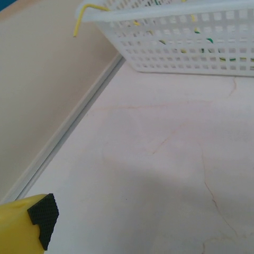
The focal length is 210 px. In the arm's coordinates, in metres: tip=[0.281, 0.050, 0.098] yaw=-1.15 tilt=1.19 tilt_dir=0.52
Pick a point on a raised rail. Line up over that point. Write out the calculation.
Raised rail: pixel (65, 138)
Where the gripper would land: (183, 246)
Gap right in the image ≈ -0.141 m
Gap up in the image ≈ 0.131 m
Image right, in the arm's axes = (cos(yaw), sin(yaw)) = (cos(-1.15), sin(-1.15)) = (0.408, -0.913)
Image up, in the arm's axes = (-sin(yaw), cos(yaw)) = (0.913, 0.408)
Move = gap right × image right + gap up × image up = -0.141 × (0.408, -0.913) + 0.131 × (0.913, 0.408) = (0.062, 0.182) m
Target = tip + move = (0.281, 0.050) + (0.062, 0.182) = (0.343, 0.232) m
Distance to move = √(0.062² + 0.182²) = 0.192 m
Lined up to begin with (within 0.02 m)? 0.192 ≥ 0.02, so no
